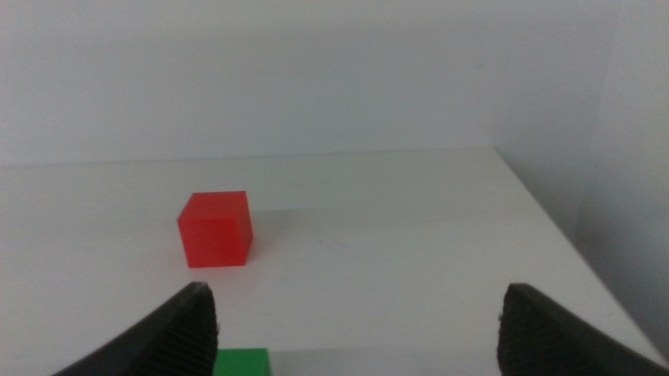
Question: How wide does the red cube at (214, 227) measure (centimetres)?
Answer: about 6.4 centimetres

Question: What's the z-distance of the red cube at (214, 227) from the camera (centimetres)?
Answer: about 41.1 centimetres

